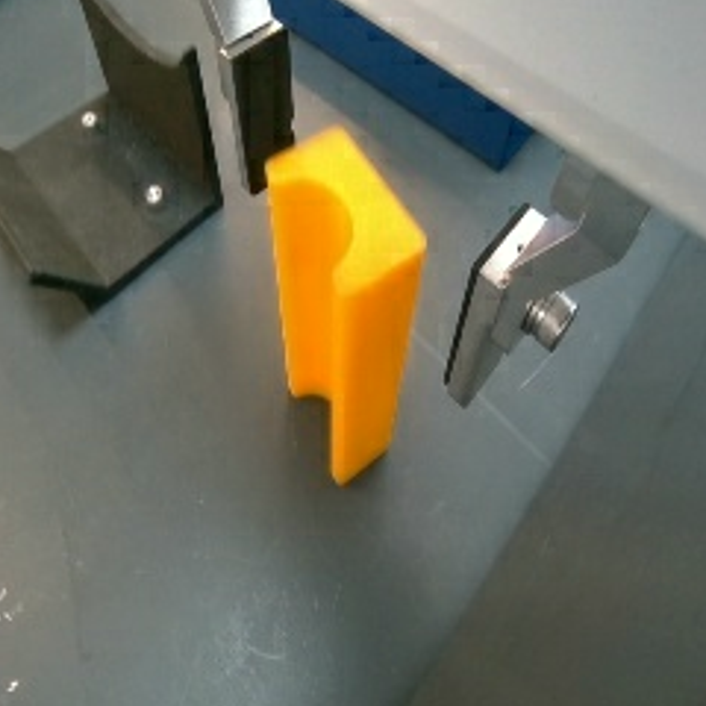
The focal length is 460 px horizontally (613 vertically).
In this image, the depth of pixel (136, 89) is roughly 26.8 cm.
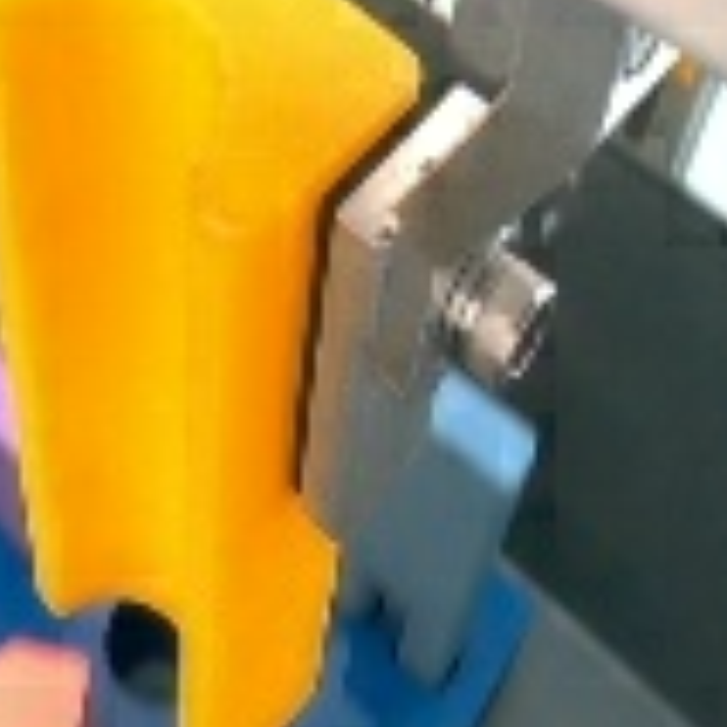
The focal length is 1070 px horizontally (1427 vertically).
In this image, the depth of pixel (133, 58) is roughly 13.0 cm.
